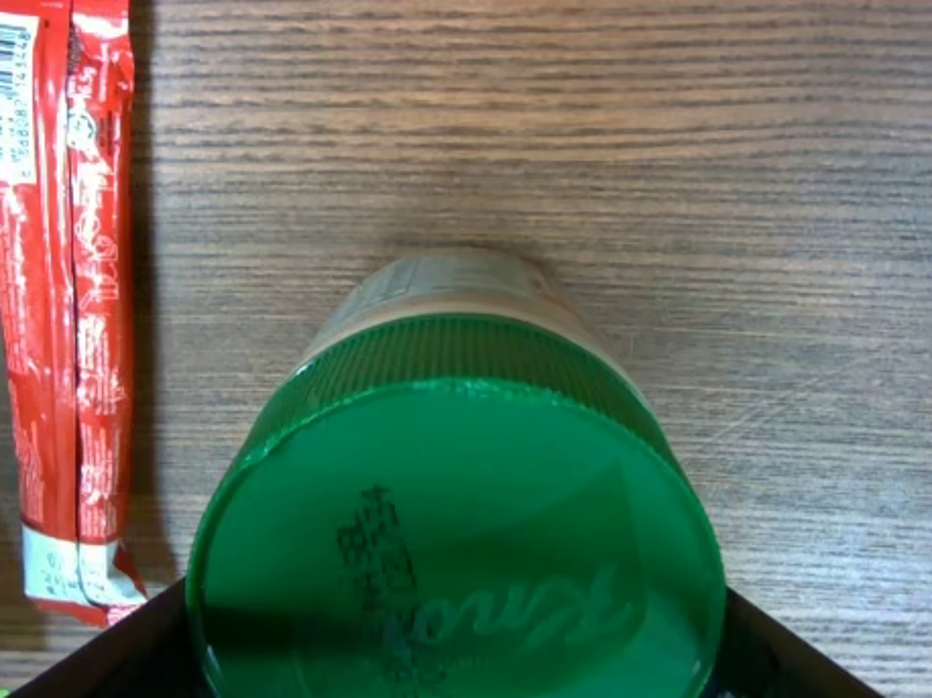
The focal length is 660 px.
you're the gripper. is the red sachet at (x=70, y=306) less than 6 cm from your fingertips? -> no
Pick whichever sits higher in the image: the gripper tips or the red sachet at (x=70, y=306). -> the red sachet at (x=70, y=306)
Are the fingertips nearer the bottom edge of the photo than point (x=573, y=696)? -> no
